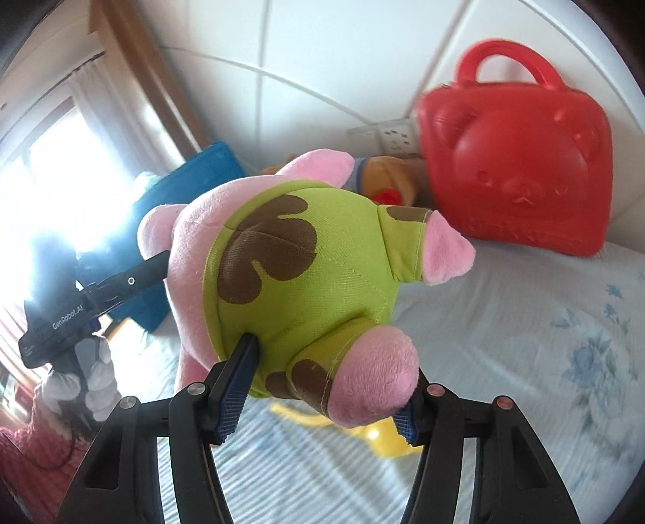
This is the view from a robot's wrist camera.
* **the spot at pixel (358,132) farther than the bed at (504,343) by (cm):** 27.7
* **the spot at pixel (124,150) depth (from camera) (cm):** 117.2
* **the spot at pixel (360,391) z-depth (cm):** 7.5
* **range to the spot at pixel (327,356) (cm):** 8.9
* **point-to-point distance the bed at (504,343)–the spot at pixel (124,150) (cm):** 205.6
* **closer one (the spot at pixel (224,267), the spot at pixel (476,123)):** spot at pixel (224,267)
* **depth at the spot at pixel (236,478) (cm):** 22.8
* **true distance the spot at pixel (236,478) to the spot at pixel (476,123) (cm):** 53.6
